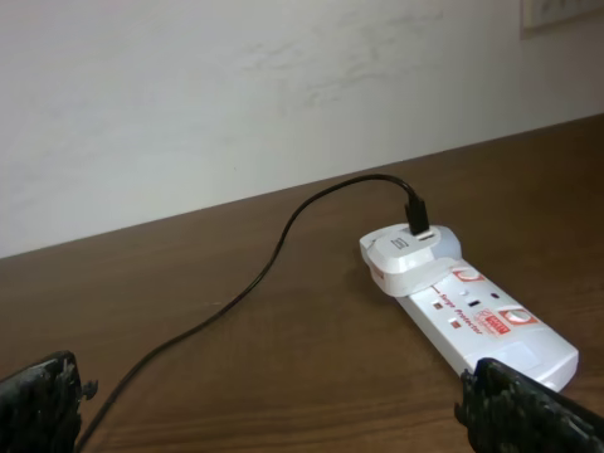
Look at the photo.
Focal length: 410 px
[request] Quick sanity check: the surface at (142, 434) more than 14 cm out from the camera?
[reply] yes
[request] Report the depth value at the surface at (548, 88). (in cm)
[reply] The depth is 58 cm.
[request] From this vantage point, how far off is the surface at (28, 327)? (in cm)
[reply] About 46 cm from the camera.
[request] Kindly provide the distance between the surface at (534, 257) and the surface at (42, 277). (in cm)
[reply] Just about 62 cm.
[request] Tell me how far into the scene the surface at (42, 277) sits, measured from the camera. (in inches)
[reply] Its depth is about 22 in.
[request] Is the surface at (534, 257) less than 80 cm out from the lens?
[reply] yes
